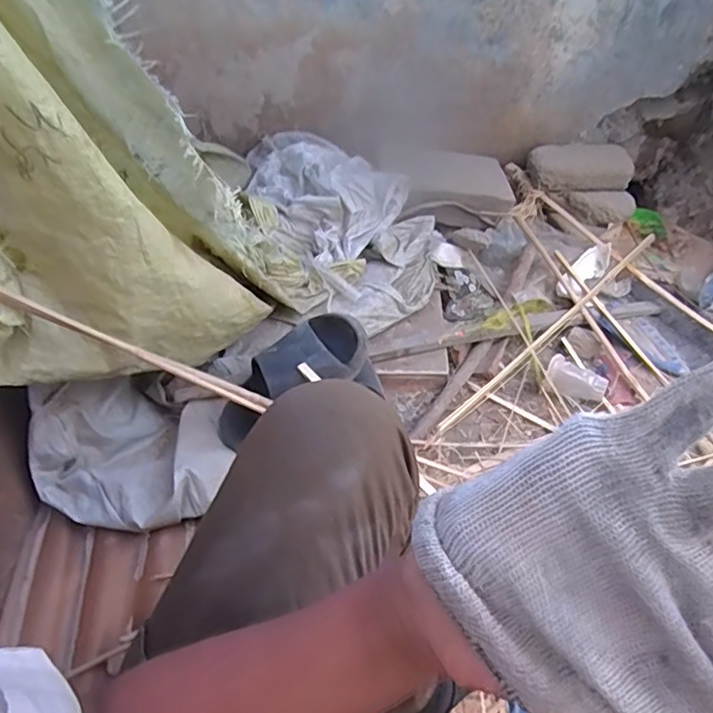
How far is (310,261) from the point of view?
37.69 inches

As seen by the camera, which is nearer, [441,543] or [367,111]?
[441,543]

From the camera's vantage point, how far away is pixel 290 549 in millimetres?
359

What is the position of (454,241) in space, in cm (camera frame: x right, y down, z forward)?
(20.5, -24.0, 114.9)

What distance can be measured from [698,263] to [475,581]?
115.3cm

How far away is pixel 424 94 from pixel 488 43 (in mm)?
151

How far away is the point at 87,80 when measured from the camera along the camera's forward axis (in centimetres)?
47.4

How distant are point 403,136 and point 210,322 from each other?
2.301 feet

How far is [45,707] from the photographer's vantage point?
27.3 centimetres

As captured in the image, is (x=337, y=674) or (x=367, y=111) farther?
(x=367, y=111)

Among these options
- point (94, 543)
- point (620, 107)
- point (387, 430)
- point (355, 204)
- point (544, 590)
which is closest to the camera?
point (544, 590)

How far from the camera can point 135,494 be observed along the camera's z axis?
77.1cm

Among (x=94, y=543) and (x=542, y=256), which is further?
(x=542, y=256)

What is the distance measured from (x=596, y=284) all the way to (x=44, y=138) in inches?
36.56

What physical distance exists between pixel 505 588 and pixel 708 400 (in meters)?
0.108

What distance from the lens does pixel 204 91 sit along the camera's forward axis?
43.77 inches

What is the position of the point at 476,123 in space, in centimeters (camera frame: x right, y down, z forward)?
(25.6, -49.5, 117.2)

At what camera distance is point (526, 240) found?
1101 millimetres

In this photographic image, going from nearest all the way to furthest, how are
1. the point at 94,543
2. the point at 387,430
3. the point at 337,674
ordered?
the point at 337,674
the point at 387,430
the point at 94,543

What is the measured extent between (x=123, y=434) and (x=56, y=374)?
0.780 feet

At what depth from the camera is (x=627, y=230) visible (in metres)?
1.179

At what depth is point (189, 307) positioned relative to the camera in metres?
0.671

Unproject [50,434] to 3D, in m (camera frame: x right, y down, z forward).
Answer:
(-0.412, 0.105, 0.744)
